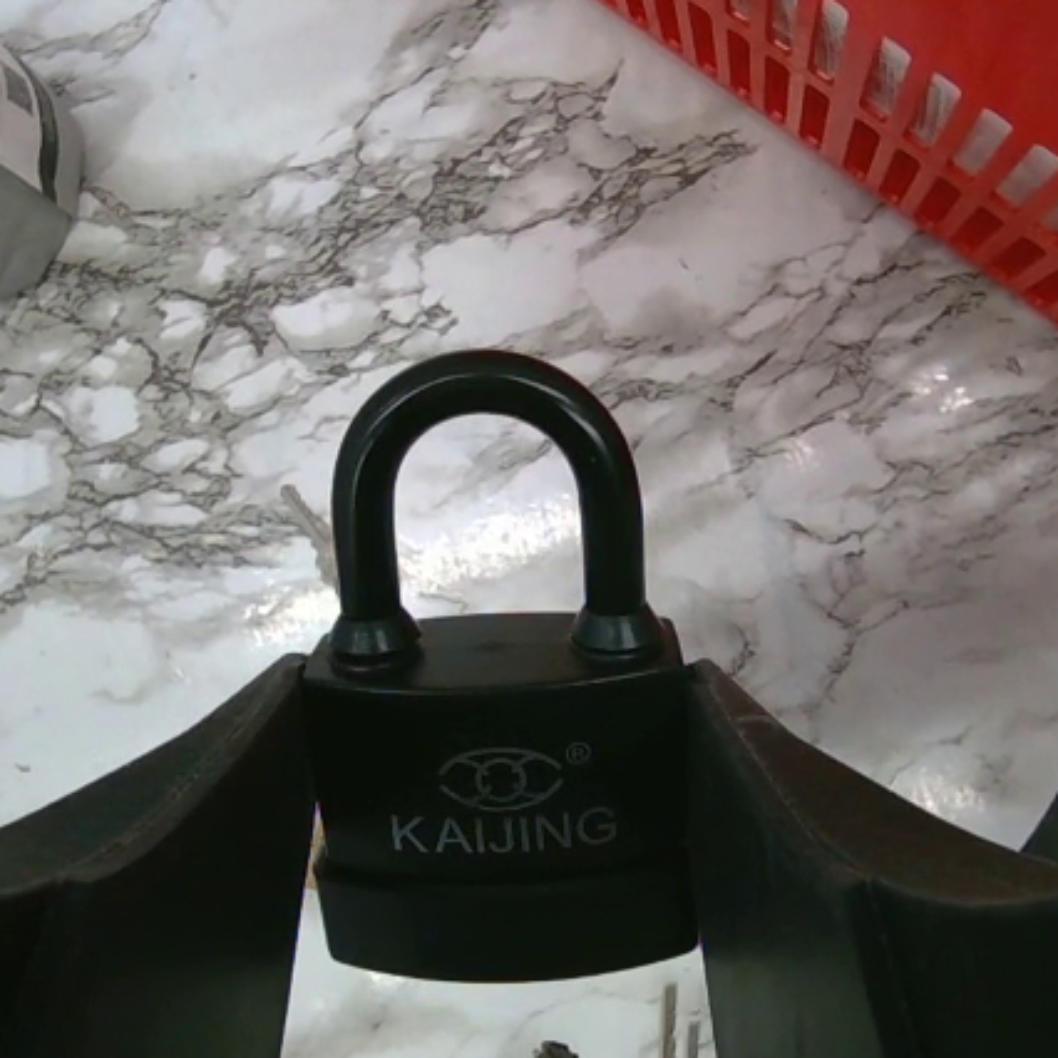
> Would the black padlock @ (497, 753) go between two walls 8 centimetres apart? Answer yes or no.
yes
> Along its longest axis, how long is the black padlock @ (497, 753)? (Unit: centimetres) Roughly is fine. Number only.
9
> What is the depth value of the black padlock @ (497, 753)? (Unit: centimetres) Roughly is fine. Number only.
13
